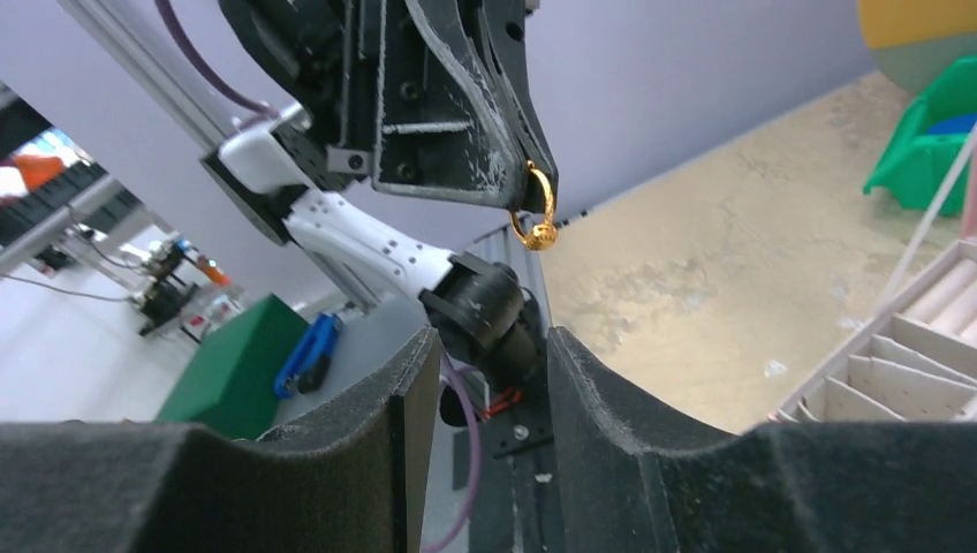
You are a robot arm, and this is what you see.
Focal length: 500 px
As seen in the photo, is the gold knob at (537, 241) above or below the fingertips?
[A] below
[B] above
B
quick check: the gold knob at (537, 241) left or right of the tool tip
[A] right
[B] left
A
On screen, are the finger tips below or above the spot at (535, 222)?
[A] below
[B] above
A
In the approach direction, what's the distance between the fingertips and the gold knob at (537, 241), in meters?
0.011 meters.
